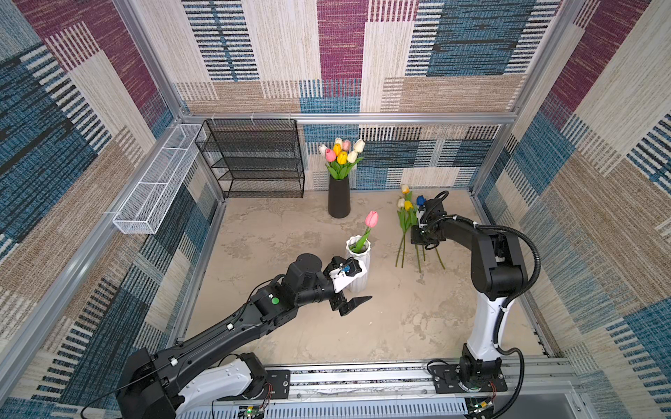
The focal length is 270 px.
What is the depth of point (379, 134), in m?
1.07
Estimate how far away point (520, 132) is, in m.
0.98
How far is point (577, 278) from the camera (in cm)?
74.7
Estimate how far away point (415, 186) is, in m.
1.28
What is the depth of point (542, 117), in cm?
86.5
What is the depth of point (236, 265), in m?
1.01
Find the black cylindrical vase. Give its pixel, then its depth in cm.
(339, 201), 112.4 cm
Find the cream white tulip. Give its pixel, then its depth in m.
(359, 144), 0.928 m
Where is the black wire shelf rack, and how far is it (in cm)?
(250, 158), 113.1 cm
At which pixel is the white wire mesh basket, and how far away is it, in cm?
(183, 146), 91.3 cm
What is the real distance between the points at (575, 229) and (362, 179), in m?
0.77
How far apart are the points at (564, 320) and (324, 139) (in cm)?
100.8
